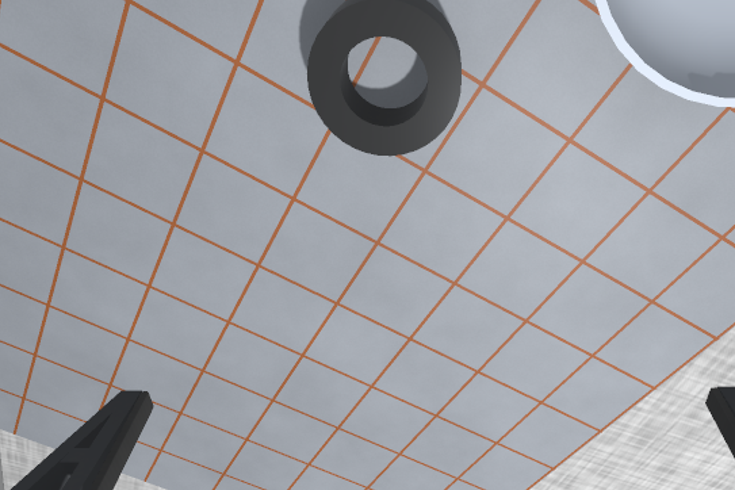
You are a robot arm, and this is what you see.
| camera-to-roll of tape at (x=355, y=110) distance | 0.225 m |
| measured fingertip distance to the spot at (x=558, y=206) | 0.172 m |
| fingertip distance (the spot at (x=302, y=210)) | 0.177 m |
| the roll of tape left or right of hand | left |
